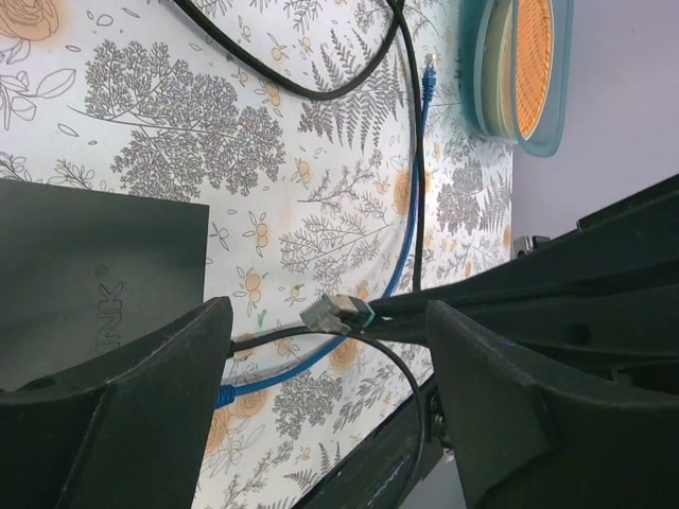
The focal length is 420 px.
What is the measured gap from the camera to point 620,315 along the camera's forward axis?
0.134 metres

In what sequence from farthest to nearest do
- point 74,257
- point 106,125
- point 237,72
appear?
point 237,72
point 106,125
point 74,257

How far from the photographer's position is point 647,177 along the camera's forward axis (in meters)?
0.632

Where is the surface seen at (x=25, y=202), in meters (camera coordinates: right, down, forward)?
(-0.118, -0.022, 0.159)

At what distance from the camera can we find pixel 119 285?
190 mm

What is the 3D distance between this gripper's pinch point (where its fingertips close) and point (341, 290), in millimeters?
214

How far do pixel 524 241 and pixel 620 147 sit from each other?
0.578m

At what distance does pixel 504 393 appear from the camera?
8.4 cm

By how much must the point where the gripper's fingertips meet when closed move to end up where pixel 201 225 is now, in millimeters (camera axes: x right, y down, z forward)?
(-68, -36, 71)

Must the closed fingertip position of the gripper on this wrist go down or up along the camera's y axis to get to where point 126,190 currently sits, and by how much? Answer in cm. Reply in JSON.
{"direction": "up", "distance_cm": 5.3}

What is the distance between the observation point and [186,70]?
232mm

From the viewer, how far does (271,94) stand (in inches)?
11.07

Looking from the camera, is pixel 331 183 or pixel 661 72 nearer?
pixel 331 183

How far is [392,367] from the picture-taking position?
447mm

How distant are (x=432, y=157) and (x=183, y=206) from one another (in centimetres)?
33.6

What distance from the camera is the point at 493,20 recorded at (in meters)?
0.471

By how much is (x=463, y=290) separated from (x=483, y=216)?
1.618 ft

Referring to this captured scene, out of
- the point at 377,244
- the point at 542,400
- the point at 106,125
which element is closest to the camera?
the point at 542,400

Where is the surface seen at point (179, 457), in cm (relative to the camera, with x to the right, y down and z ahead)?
(-3.8, 4.9, 10.2)

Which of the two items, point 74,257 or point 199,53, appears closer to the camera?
point 74,257

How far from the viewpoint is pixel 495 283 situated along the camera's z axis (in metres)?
0.160

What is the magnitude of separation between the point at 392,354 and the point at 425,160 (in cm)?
21.5

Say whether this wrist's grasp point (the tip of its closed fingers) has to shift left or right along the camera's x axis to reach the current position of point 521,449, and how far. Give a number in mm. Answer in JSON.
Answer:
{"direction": "right", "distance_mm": 37}

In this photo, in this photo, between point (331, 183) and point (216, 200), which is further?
point (331, 183)

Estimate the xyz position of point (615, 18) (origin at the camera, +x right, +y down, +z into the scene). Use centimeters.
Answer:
(42.3, -35.6, 61.1)

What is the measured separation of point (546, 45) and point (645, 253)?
57.5 centimetres

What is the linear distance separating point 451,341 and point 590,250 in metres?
0.067
